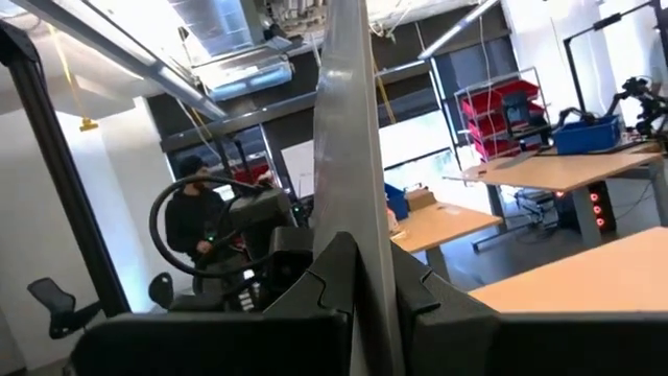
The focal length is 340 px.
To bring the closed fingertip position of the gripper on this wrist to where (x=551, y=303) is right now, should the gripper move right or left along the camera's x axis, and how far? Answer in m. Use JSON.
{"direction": "right", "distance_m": 0.616}

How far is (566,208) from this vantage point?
3.345 metres

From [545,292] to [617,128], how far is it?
255.4cm

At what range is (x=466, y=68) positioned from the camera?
4736 millimetres

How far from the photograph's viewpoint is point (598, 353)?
3.6 centimetres

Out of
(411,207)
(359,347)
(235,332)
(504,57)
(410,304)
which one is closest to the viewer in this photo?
(235,332)

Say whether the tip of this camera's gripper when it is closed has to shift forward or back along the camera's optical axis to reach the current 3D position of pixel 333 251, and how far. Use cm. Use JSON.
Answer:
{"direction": "back", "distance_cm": 2.3}

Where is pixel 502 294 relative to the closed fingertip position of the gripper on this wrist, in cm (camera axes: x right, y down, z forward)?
(54.2, 32.6, 98.5)

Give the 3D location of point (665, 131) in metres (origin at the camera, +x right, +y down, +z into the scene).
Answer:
(2.594, -0.437, 2.622)

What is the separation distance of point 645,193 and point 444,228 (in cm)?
208.9

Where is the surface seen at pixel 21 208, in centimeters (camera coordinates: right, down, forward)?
(-338.0, 22.9, 367.0)

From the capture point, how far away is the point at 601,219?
2778 mm

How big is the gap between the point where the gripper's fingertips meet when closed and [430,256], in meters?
2.340

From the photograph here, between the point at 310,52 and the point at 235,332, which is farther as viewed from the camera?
the point at 310,52

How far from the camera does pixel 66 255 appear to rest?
3.725 metres

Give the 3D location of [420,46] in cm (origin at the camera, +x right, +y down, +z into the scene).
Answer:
(124.9, -199.0, 479.3)

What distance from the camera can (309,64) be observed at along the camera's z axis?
465.1cm

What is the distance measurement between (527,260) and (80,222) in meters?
3.337

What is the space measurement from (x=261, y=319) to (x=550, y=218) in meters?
4.332

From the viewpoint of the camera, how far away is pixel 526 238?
346.8cm

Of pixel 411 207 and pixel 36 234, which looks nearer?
pixel 411 207

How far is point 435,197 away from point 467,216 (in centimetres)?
66.7

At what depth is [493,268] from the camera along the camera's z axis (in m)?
3.098

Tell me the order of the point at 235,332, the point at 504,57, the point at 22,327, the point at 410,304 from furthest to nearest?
the point at 504,57 → the point at 22,327 → the point at 410,304 → the point at 235,332

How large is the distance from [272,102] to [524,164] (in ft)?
10.231

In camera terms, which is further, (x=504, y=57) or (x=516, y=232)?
(x=504, y=57)

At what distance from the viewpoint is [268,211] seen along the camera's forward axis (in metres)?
0.331
